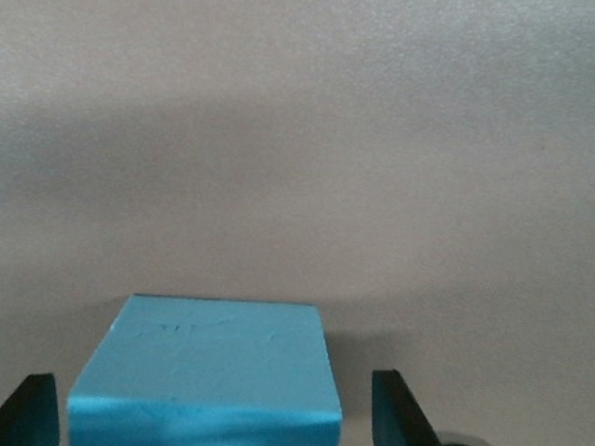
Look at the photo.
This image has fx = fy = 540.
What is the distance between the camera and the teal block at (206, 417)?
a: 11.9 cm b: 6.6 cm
a
